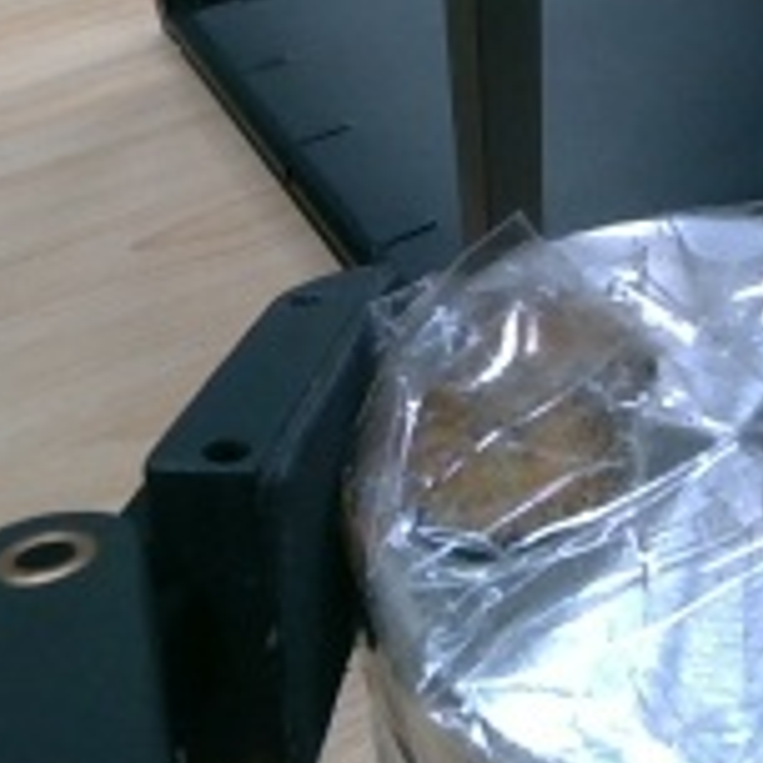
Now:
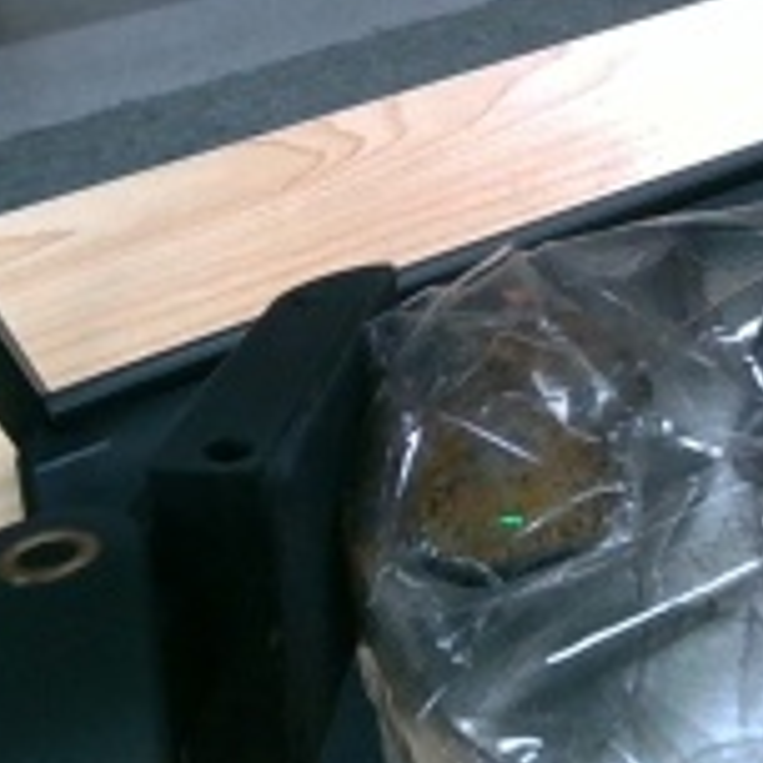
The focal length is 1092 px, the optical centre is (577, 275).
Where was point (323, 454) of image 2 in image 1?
on the gripper
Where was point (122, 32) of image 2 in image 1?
hidden
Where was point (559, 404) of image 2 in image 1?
moved
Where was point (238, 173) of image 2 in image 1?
out of view
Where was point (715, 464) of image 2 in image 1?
moved
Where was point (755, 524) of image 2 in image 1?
moved
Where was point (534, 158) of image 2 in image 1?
out of view
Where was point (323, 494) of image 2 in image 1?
on the gripper
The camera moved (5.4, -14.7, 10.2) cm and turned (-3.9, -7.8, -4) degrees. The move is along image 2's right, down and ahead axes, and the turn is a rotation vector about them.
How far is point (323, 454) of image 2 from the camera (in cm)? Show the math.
Match in image 1: it moves with the camera, so can't triangulate
Depth: about 7.5 cm
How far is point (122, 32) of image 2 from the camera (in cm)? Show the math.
Match in image 1: hidden, so can't triangulate
Depth: about 148.8 cm
